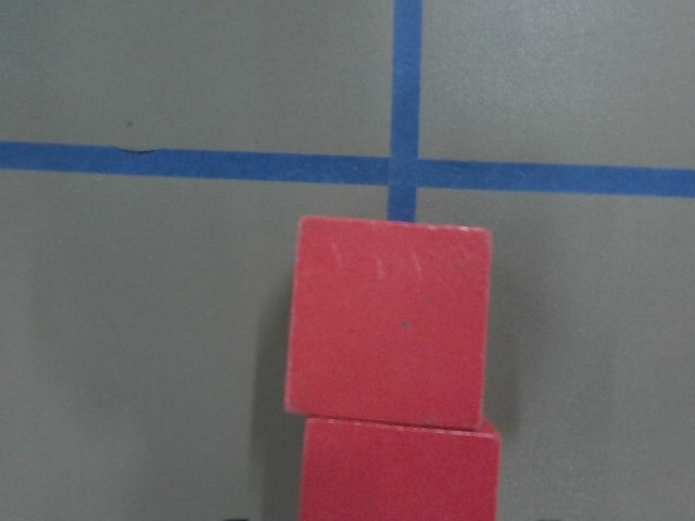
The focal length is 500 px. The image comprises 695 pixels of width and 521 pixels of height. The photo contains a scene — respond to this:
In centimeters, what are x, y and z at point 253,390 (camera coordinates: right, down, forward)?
(-3.3, 4.7, 17.7)

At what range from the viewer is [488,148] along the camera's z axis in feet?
0.578

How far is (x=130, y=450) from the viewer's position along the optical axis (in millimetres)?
178

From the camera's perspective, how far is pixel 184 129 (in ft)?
0.590

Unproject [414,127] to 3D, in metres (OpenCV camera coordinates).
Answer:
(0.024, -0.046, 0.177)

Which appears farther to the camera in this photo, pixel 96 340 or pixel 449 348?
pixel 96 340

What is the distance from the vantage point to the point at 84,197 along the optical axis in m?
0.181

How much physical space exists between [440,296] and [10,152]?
16.4cm

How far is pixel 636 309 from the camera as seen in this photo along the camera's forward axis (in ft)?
0.568

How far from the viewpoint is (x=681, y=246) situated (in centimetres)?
17.3

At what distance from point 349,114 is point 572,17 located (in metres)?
0.086

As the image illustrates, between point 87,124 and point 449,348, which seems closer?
point 449,348

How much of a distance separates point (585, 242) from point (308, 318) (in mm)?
106

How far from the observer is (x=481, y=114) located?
0.176m

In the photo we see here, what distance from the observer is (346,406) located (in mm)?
126

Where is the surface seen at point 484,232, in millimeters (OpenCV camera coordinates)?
(35, -7, 127)

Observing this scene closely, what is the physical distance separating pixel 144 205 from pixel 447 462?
0.132m

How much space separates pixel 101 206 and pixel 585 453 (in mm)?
192

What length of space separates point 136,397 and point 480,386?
0.122m

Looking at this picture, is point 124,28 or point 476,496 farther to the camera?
point 124,28

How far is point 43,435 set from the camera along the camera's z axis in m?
0.179
